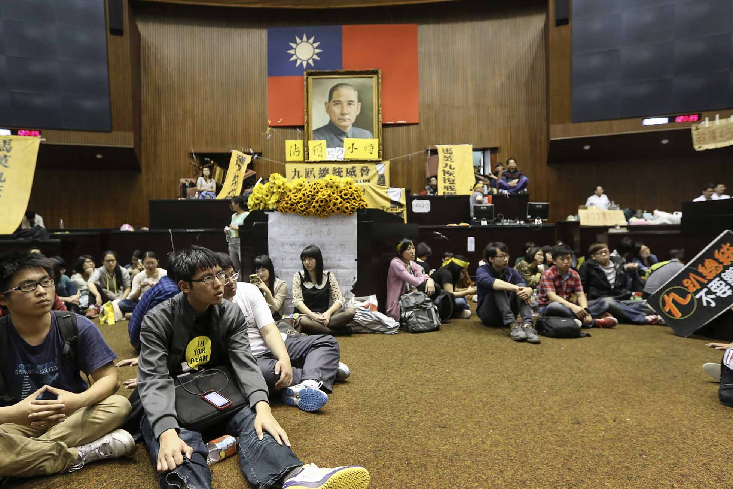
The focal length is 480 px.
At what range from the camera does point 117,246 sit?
7.92 meters

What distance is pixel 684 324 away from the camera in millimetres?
4450

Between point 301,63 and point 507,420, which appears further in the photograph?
point 301,63

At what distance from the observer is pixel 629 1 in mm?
9960

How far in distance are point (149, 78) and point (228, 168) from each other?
296 cm

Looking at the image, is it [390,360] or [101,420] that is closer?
[101,420]

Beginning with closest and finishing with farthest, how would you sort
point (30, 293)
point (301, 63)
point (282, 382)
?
1. point (30, 293)
2. point (282, 382)
3. point (301, 63)

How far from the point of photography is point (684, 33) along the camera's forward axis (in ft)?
31.9

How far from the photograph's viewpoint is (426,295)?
505 centimetres

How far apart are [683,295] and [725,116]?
708cm

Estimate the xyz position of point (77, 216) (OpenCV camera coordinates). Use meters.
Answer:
(-6.84, -0.67, 11.11)

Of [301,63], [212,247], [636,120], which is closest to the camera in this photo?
[212,247]

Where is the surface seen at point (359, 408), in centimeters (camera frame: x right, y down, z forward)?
(-4, 92, 267)

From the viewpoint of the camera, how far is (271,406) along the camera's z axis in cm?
266

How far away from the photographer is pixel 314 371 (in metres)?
2.86

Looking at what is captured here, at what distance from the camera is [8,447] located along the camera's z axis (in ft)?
5.68

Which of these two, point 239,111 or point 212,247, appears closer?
point 212,247

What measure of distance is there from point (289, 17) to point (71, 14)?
474 cm

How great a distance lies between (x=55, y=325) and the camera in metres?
1.90

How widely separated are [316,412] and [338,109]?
1014cm

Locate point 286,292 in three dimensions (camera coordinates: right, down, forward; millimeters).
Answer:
(-821, 487, 4821)

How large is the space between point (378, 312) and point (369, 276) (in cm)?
39

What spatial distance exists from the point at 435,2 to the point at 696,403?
36.5 ft
